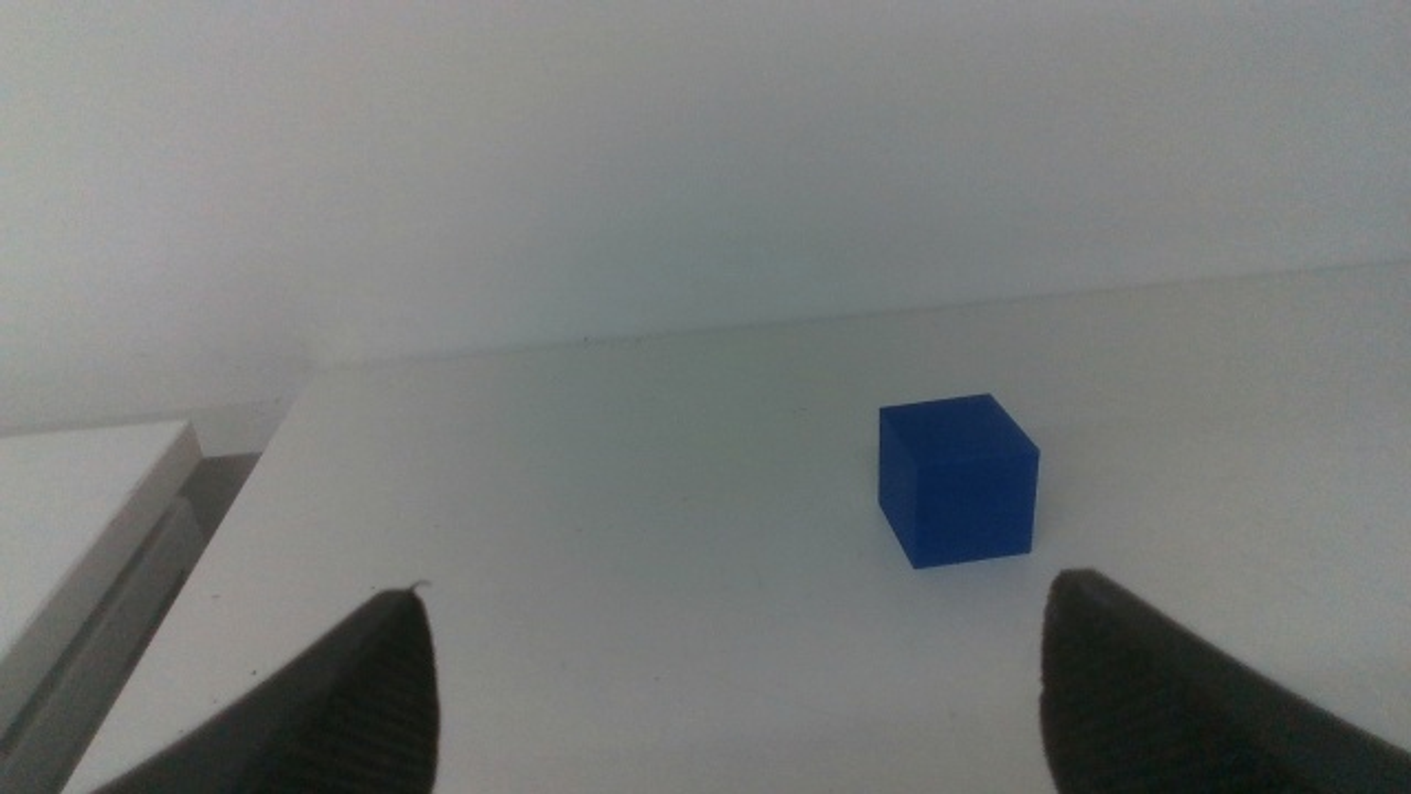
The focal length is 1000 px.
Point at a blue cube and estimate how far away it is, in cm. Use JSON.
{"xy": [957, 477], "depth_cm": 38.9}
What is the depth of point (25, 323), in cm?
60.5
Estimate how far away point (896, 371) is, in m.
0.57
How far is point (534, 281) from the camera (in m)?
0.61
